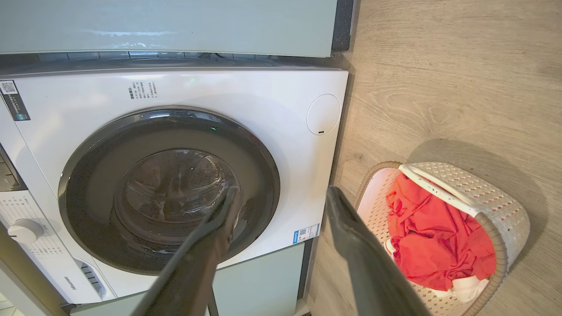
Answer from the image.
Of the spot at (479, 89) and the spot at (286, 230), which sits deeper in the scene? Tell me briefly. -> The spot at (286, 230), I'd say.
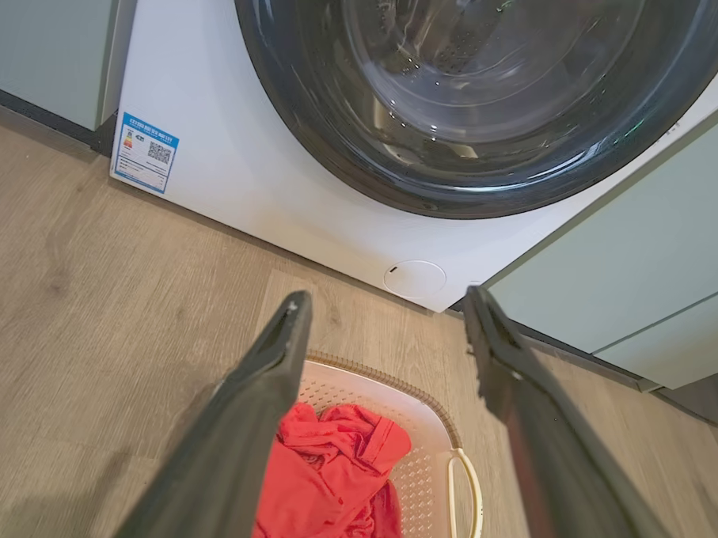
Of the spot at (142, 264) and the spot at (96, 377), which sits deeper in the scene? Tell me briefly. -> The spot at (142, 264), I'd say.
